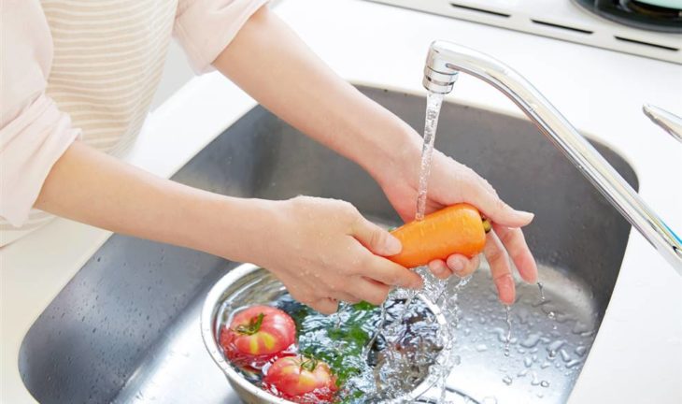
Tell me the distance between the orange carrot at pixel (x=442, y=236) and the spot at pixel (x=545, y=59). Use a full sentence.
The vector from the orange carrot at pixel (x=442, y=236) to the spot at pixel (x=545, y=59) has a length of 48 centimetres.
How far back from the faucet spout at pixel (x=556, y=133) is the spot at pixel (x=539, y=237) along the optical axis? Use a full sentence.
Depth-wise, the spot at pixel (x=539, y=237) exceeds the faucet spout at pixel (x=556, y=133) by 47 centimetres.
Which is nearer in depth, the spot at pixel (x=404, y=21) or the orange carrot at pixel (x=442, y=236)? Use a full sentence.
Depth-wise, of the spot at pixel (x=404, y=21) and the orange carrot at pixel (x=442, y=236), the nearer is the orange carrot at pixel (x=442, y=236).
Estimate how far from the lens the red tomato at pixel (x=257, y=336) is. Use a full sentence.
The camera is separated from the red tomato at pixel (x=257, y=336) by 141 centimetres.
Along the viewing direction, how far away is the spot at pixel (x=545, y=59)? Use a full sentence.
As far as I can tell, the spot at pixel (x=545, y=59) is 175 centimetres from the camera.
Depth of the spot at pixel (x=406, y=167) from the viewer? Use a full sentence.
The depth at the spot at pixel (x=406, y=167) is 144 centimetres.
